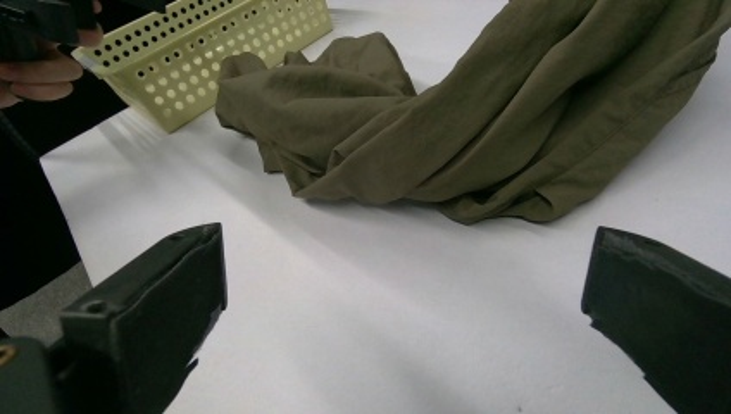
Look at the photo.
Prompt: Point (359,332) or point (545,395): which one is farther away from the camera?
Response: point (359,332)

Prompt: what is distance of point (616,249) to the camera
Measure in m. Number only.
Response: 0.070

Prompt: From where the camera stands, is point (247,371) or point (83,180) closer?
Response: point (247,371)

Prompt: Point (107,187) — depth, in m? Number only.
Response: 0.380

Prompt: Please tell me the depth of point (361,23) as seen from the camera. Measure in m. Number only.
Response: 0.499

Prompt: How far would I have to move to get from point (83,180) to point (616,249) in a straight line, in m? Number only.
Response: 0.491

